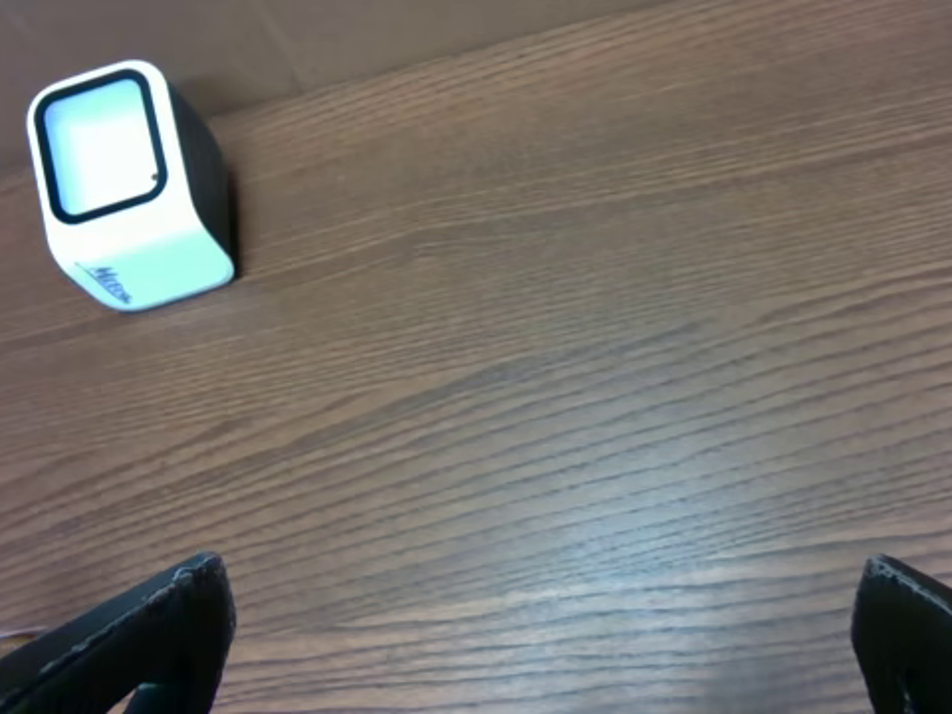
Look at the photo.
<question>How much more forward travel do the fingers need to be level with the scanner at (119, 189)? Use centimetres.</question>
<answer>30.2 centimetres</answer>
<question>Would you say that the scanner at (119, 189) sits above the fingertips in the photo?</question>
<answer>Yes</answer>
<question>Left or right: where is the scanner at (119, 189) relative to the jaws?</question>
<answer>Left</answer>
